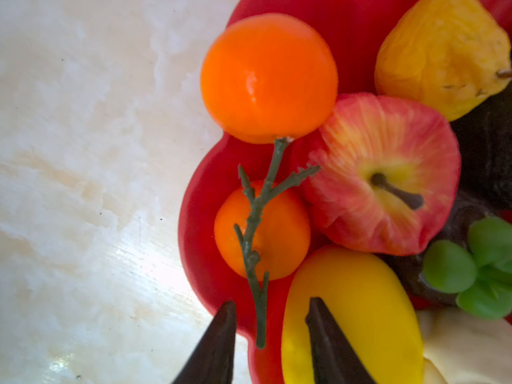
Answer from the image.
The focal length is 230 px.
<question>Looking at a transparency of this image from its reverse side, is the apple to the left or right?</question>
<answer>left</answer>
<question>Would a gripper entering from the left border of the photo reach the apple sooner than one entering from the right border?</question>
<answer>no</answer>
